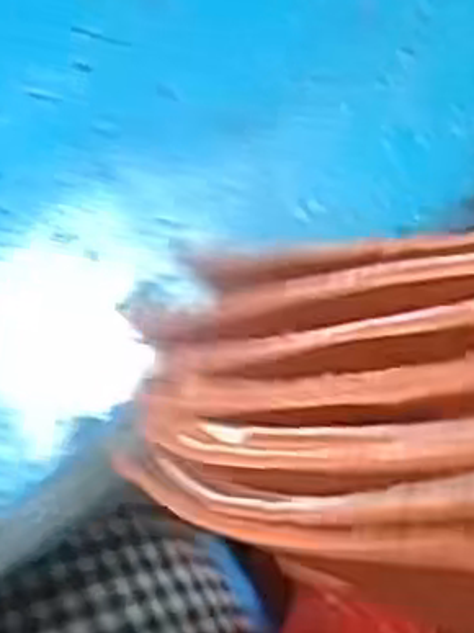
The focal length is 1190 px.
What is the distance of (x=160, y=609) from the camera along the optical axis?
38.9 centimetres

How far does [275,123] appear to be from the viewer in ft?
0.973

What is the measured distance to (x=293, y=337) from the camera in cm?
17.1

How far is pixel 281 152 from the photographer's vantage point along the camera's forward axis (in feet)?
0.968

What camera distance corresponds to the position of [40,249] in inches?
11.01

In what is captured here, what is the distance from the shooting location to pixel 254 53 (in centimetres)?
30.0

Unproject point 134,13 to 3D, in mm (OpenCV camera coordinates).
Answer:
(-25, -72, 298)

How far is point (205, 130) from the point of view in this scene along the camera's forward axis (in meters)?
0.293

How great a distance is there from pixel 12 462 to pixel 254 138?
0.097 metres

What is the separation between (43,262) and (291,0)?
0.090 meters

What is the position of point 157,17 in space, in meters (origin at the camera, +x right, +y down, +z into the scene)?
(-0.019, -0.071, 0.298)

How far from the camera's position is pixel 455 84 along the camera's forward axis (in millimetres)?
307

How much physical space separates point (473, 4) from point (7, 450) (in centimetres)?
16.1

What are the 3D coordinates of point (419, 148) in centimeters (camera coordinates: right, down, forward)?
(4.4, -4.0, 30.1)

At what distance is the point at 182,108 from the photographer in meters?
0.294
